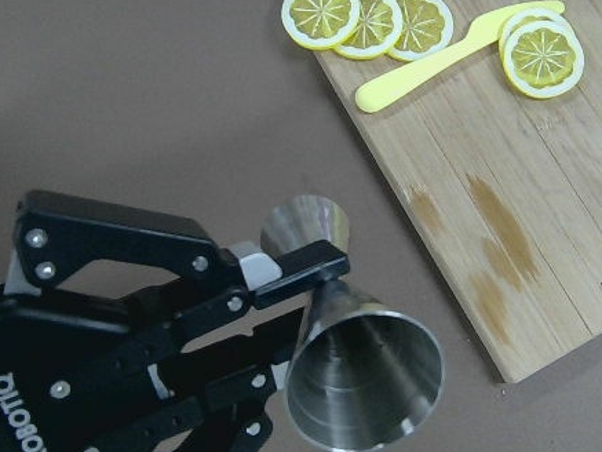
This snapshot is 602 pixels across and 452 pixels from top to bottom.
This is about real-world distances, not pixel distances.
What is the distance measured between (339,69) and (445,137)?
9.1cm

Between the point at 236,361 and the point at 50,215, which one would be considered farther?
the point at 236,361

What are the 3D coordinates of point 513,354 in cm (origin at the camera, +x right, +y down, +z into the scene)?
(14.1, 8.6, 41.4)

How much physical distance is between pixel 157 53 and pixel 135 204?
0.118 metres

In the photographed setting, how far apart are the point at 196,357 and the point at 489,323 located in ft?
0.827

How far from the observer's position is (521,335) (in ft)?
1.367

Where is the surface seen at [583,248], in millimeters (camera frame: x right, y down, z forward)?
(194, 16, 426)

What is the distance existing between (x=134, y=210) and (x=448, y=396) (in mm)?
296

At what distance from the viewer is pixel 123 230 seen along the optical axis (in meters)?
0.191

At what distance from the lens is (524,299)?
42.1cm

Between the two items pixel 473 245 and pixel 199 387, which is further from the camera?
pixel 473 245

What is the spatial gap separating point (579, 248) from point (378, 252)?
139 mm

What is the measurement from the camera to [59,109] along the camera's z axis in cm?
48.7

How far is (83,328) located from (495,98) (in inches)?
13.73

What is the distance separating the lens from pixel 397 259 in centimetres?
44.9

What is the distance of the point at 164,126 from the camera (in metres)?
0.479

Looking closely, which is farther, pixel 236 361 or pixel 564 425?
pixel 564 425

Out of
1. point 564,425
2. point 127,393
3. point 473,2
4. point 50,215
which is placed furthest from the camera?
point 473,2

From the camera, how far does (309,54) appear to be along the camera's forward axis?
48.5 centimetres

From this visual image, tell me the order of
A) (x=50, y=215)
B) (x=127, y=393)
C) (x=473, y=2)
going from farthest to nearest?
(x=473, y=2) → (x=127, y=393) → (x=50, y=215)

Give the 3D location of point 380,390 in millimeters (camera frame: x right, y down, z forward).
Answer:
(25, 53, 202)

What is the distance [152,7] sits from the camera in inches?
19.68

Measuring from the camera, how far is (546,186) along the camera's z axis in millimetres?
436
